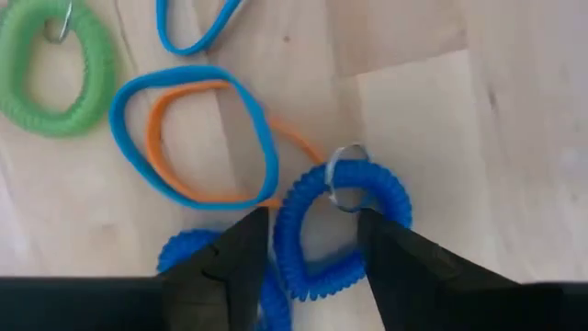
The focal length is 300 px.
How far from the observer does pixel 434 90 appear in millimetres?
108

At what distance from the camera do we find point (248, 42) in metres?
0.112

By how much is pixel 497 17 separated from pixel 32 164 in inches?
7.61

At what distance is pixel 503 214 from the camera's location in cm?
11.1

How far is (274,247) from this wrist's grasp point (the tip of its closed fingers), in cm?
2.1

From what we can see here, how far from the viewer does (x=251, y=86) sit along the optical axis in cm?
11.4

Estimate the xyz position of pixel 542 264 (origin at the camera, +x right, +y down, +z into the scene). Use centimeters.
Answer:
(9.5, 3.7, 11.2)

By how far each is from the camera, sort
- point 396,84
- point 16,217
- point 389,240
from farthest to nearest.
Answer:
point 16,217
point 396,84
point 389,240

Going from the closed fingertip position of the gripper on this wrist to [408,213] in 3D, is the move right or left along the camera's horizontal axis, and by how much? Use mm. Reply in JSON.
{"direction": "right", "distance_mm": 31}

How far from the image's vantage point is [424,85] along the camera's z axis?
0.354 feet

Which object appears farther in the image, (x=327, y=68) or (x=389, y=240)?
(x=327, y=68)

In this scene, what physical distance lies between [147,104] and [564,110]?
0.155 m

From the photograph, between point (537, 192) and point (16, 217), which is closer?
point (537, 192)

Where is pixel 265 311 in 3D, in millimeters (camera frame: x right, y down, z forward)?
(-11, 56, 116)

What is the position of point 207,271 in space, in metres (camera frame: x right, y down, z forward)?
(-0.018, 0.022, 0.061)

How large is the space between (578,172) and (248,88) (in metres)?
0.125

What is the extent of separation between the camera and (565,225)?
0.359ft

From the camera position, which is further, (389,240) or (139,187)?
(139,187)

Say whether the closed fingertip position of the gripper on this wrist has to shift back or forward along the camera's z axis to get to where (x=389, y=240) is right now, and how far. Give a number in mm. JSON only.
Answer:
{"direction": "back", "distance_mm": 29}

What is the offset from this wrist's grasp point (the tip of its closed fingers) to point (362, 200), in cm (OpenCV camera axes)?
(1.6, -0.6, 0.4)

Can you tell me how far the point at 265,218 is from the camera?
100 mm

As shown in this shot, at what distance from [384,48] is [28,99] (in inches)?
5.62

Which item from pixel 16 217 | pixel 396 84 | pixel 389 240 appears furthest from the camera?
pixel 16 217

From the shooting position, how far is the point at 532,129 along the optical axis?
0.106 meters

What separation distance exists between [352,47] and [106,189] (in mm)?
116

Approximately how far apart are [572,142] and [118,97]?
17.0cm

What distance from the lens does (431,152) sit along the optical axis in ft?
0.363
